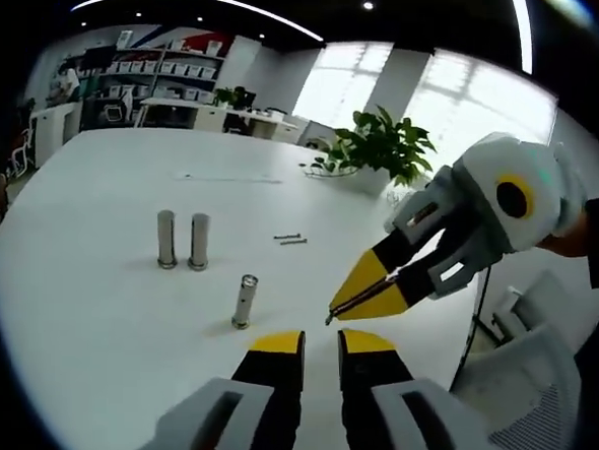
### Could you estimate how far the spot at pixel x=390, y=64 is from the camera?
A) 1.3 feet
B) 7.5 feet
C) 4.2 feet
D) 2.4 feet
B) 7.5 feet

### What's the depth of the spot at pixel x=342, y=104 in this frame?
A) 16.9 feet
B) 10.4 feet
C) 44.8 feet
D) 27.5 feet
B) 10.4 feet

### What is the depth value of the spot at pixel x=343, y=100?
A) 15.4 feet
B) 6.9 feet
C) 10.3 feet
D) 4.7 feet
C) 10.3 feet

### Please report the distance between the lens and the spot at pixel x=480, y=223.
A) 0.4 feet
B) 0.2 feet
A) 0.4 feet

### ok so the spot at pixel x=376, y=65 and the spot at pixel x=483, y=214, which one is further away from the camera in this shot
A) the spot at pixel x=483, y=214
B) the spot at pixel x=376, y=65
B) the spot at pixel x=376, y=65

### What's the z-distance of the spot at pixel x=455, y=275 from the camera? In feet, please.
0.4 feet.

### Any idea how far the spot at pixel x=342, y=104 is from the spot at pixel x=390, y=64?
A) 5.6 feet
B) 3.6 feet
B) 3.6 feet

